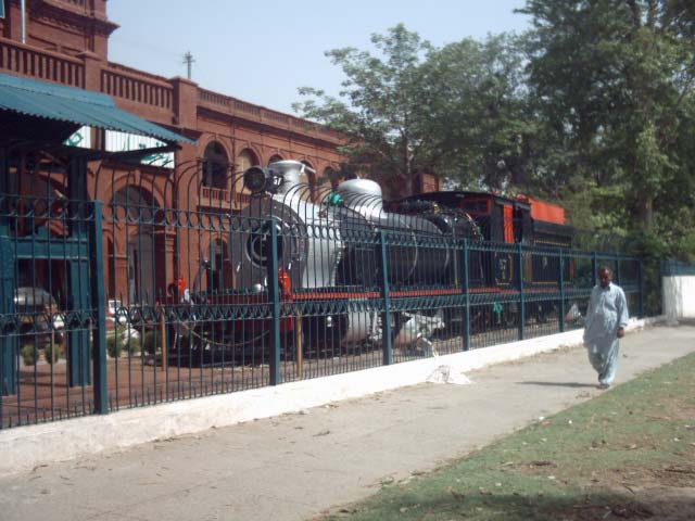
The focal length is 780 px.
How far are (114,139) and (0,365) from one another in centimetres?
1504

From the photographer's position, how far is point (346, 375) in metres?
9.91

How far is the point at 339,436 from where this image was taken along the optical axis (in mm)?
7680

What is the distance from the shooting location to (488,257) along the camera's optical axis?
1398 cm

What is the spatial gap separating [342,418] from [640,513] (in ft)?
13.6

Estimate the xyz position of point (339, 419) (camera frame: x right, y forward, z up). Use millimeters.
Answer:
(-89, 8570, -1748)

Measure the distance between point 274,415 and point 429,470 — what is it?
2669 millimetres

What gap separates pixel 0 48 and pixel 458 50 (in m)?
15.8

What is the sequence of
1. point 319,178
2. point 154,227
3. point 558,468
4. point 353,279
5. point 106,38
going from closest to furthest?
point 558,468
point 154,227
point 353,279
point 106,38
point 319,178

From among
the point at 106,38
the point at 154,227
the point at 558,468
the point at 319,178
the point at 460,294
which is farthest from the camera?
the point at 319,178

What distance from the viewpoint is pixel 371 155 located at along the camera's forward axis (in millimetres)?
29234

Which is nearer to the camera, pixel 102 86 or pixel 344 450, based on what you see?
pixel 344 450

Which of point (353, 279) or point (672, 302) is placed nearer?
point (353, 279)

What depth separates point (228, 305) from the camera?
313 inches

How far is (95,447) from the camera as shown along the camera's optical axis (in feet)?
21.8

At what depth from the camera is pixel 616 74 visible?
77.5 ft

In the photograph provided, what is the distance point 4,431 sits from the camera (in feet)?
20.1

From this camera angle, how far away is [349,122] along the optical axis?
1128 inches

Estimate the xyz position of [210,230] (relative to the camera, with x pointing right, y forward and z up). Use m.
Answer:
(-1.40, 7.97, 0.31)

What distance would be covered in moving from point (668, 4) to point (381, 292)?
16.4 meters

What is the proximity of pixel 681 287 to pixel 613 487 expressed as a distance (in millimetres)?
21431

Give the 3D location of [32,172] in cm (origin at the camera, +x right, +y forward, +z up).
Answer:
(-346, 856, 97)

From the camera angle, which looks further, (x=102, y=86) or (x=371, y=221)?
(x=102, y=86)
